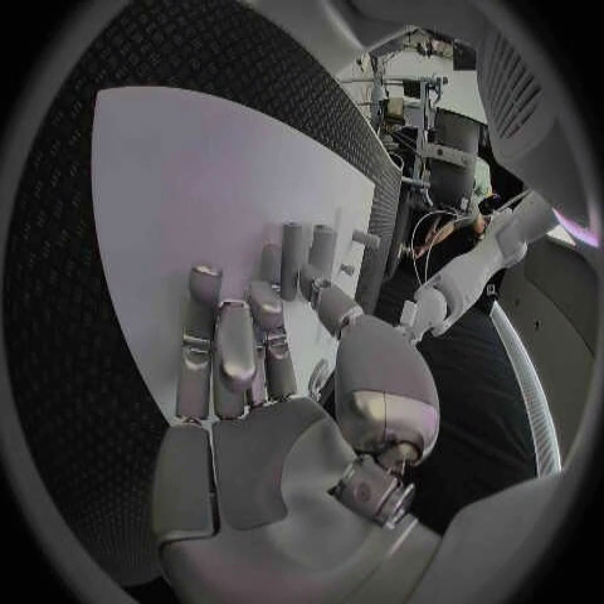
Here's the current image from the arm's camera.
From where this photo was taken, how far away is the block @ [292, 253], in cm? 13.6 centimetres
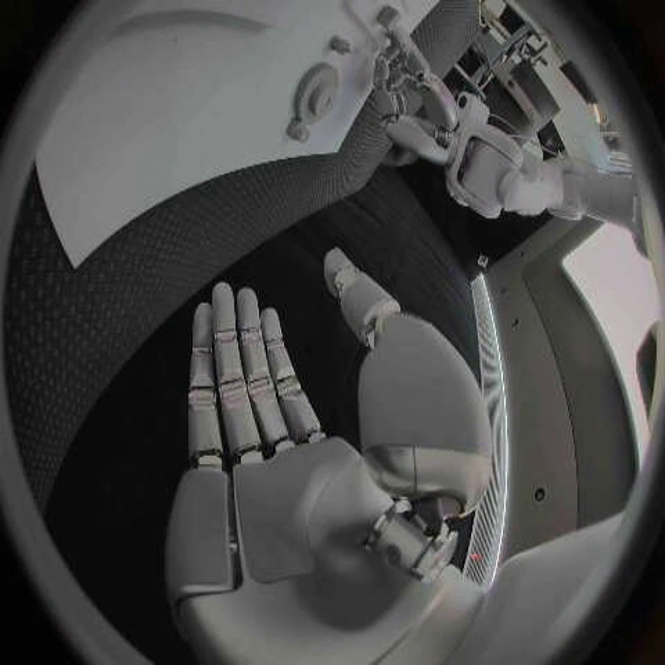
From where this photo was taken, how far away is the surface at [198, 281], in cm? 22.5 centimetres
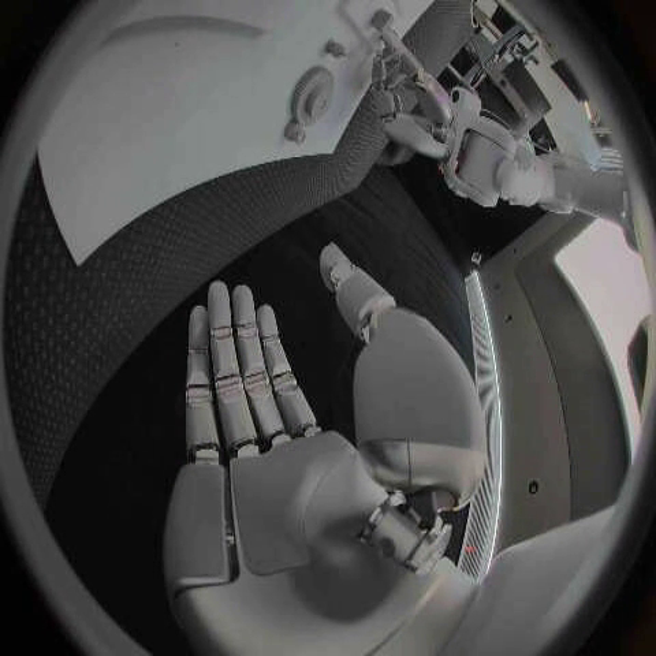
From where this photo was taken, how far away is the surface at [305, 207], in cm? 40.6 centimetres
